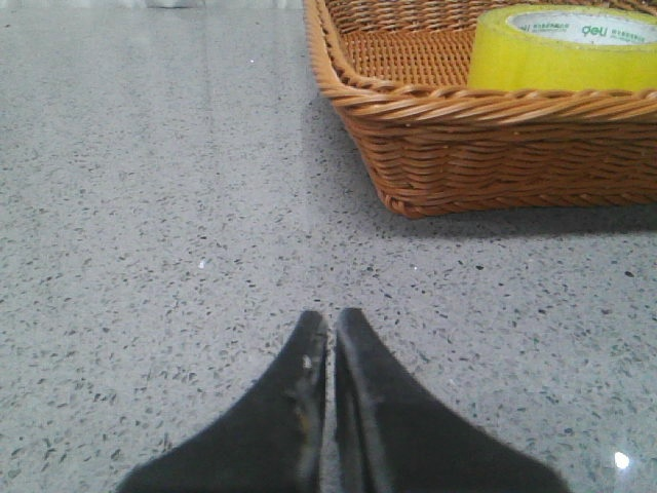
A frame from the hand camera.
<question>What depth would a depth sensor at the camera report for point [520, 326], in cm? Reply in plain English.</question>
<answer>18.3 centimetres, roughly.</answer>
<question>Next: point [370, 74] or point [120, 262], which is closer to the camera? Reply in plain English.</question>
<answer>Going with point [120, 262].</answer>
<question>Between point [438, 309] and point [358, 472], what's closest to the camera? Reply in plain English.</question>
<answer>Point [358, 472] is the nearer one.</answer>
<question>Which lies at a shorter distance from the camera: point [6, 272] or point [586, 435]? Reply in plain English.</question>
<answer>Point [586, 435] is closest.</answer>
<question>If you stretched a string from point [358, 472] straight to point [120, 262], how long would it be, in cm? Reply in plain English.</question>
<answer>Roughly 17.1 centimetres.</answer>
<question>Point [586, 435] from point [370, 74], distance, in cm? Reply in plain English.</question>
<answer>~28.7 centimetres</answer>
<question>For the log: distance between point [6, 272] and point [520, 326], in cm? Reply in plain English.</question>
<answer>It comes to 20.1 centimetres.</answer>
